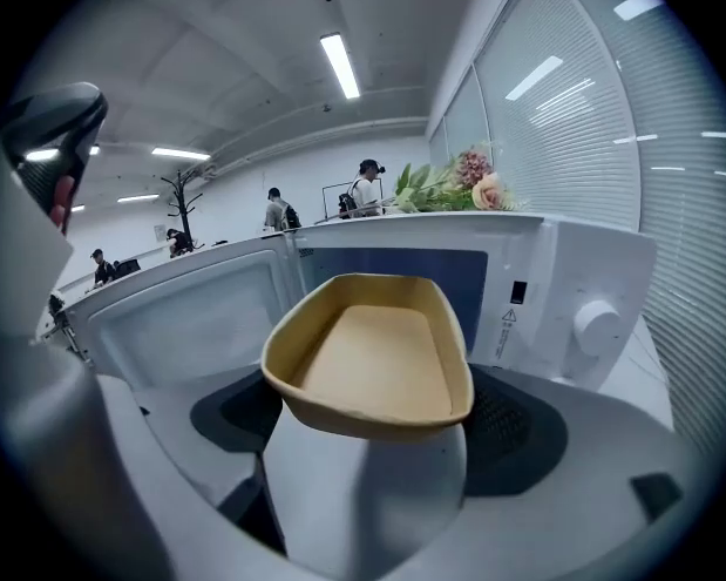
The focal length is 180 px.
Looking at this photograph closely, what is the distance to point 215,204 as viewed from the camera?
4.183 m

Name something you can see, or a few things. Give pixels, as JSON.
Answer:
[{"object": "empty container", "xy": [372, 358]}, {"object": "round knob", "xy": [592, 324]}]

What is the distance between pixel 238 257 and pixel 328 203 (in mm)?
3989

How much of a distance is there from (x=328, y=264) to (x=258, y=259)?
5.47 inches

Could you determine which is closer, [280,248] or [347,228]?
[347,228]

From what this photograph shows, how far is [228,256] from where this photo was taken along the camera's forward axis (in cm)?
23.5

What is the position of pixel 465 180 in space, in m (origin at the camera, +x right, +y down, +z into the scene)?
(0.155, -0.168, 0.220)

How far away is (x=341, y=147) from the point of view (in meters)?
3.205

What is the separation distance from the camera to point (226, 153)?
10.316 ft

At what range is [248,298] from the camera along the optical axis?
271 millimetres

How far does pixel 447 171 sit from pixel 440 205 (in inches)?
3.12

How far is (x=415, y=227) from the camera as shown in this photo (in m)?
0.174

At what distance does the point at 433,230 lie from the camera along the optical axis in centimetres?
16.6

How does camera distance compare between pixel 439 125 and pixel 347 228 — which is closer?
pixel 347 228

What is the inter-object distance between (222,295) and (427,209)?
0.352 metres

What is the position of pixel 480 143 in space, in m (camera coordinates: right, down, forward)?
(1.081, -1.352, 1.155)

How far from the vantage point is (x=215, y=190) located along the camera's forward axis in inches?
159.14

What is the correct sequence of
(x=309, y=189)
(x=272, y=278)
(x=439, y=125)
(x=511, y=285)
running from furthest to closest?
(x=309, y=189) → (x=439, y=125) → (x=272, y=278) → (x=511, y=285)
